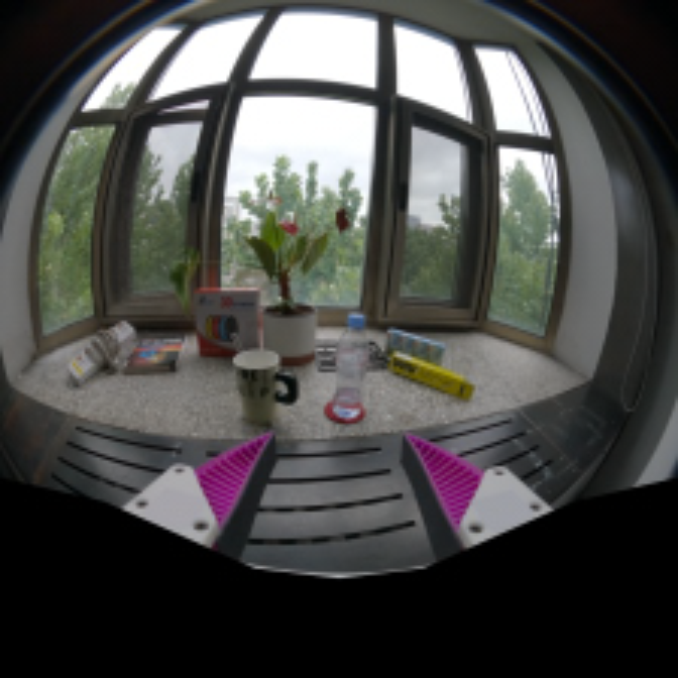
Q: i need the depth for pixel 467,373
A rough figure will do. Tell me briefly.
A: Pixel 467,373 is at a depth of 80cm.
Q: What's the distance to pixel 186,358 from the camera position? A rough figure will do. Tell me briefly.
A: Along the camera's viewing axis, pixel 186,358 is 75cm out.
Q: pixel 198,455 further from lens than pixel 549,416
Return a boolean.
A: false
